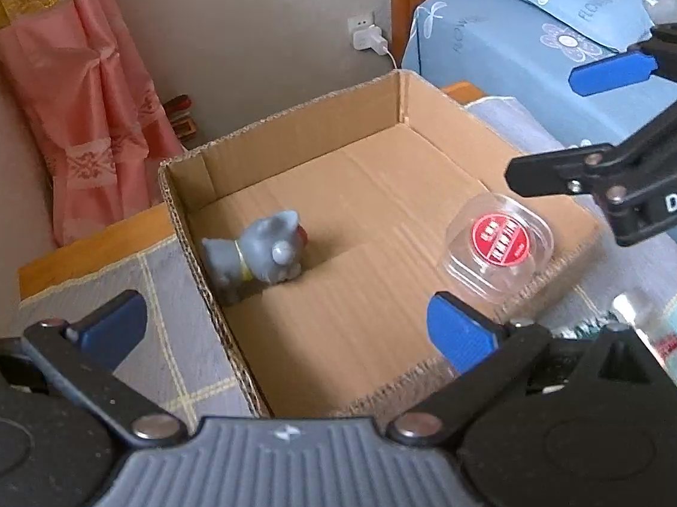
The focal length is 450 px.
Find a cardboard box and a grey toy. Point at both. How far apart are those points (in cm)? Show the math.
Cardboard box: at (380, 162), depth ≈ 41.5 cm
Grey toy: at (267, 251), depth ≈ 29.7 cm
Difference across the image ≈ 12.1 cm
Depth difference = 41.5 - 29.7 = 11.8 cm
Total distance = √(difference across the image² + depth difference²) = √(12.1² + 11.8²) = 16.9 cm
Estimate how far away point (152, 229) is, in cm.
40.5
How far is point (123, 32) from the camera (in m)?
0.777
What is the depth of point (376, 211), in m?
0.370
